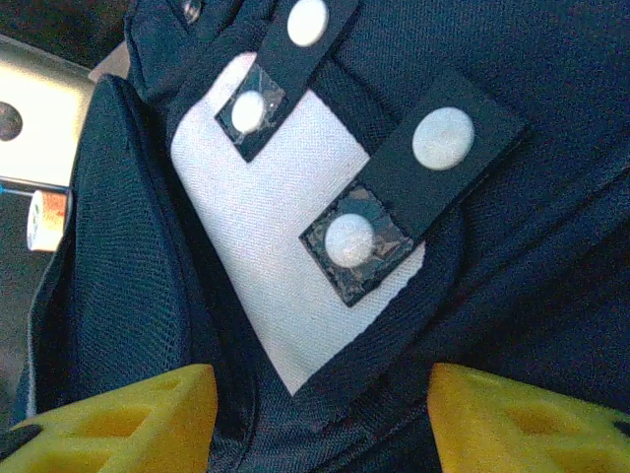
Need depth of pixel 259,374 from the camera.
11.7 centimetres
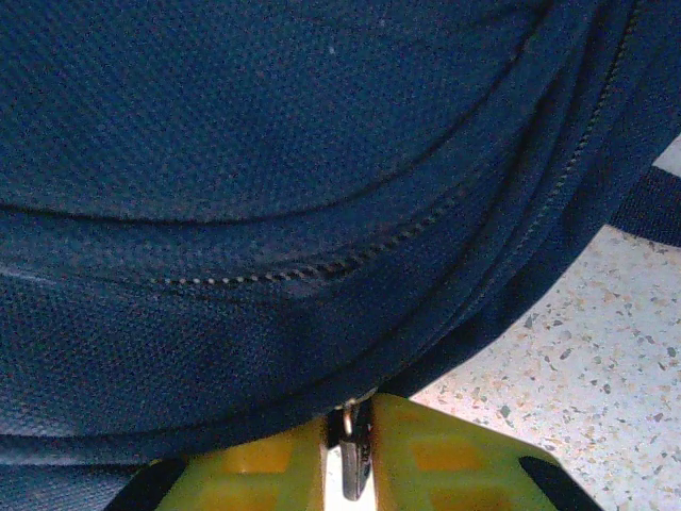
Need depth of pixel 617,361 from the camera.
13.9 centimetres
